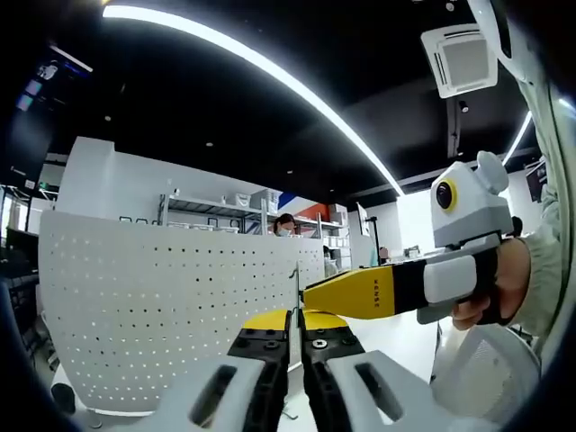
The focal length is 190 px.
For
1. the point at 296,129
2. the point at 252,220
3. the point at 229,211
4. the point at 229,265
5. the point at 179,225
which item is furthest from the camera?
the point at 252,220

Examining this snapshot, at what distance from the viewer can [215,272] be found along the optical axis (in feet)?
1.06

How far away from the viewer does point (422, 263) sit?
8.1 cm

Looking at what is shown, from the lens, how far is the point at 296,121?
2376mm

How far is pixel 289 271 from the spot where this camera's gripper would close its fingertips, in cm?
35.2

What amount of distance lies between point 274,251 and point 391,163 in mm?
4033

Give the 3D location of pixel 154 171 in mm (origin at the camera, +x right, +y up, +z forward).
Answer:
(-2048, 729, 2246)

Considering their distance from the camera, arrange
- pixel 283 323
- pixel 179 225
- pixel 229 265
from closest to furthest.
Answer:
pixel 283 323
pixel 229 265
pixel 179 225

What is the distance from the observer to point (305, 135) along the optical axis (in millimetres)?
2687

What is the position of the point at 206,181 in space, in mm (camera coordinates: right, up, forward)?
(-1416, 649, 2923)

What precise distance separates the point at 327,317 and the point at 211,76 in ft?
7.32

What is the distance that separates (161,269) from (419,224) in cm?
573.5

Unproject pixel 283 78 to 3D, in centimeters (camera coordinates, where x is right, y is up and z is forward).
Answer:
(-7.3, 126.8, 136.5)

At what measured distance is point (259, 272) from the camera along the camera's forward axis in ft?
1.31

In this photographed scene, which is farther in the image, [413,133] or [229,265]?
[413,133]

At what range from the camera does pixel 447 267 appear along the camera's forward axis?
0.07 meters

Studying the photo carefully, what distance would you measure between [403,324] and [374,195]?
17.143ft

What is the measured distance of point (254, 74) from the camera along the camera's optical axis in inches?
60.92

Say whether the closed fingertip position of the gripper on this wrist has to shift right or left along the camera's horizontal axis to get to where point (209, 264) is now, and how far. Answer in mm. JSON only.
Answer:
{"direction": "left", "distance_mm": 146}

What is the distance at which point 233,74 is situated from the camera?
4.890 feet

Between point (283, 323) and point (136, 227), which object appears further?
point (136, 227)

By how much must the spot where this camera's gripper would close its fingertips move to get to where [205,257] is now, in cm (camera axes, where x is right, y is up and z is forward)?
(-15.2, -1.7, 19.0)

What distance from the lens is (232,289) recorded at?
1.124 feet

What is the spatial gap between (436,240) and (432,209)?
0.098 feet

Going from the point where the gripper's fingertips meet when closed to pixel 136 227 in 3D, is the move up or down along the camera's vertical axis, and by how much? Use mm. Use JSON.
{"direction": "up", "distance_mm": 39}

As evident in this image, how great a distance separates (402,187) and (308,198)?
2.75 m

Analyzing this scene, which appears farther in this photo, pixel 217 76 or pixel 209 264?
pixel 217 76
